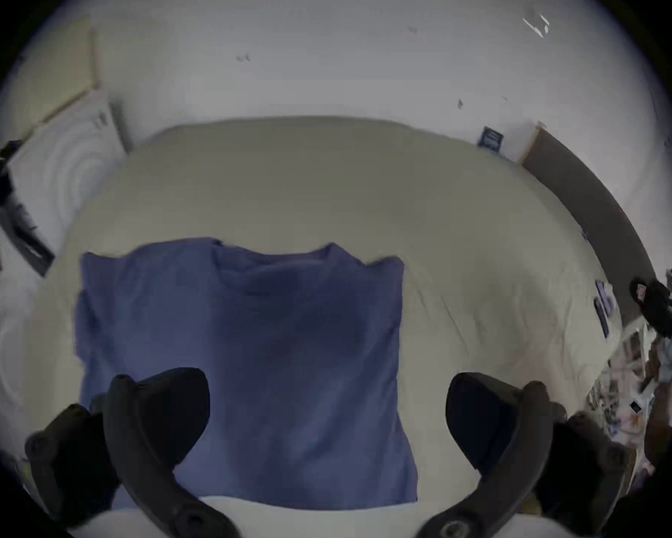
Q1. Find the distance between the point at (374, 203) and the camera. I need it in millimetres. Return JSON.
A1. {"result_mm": 357}

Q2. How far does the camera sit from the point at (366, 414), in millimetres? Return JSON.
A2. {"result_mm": 183}

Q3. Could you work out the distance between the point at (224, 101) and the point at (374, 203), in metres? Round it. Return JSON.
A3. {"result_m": 0.80}

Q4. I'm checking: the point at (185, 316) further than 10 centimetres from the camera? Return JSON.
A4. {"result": true}

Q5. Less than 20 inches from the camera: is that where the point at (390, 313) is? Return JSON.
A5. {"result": true}

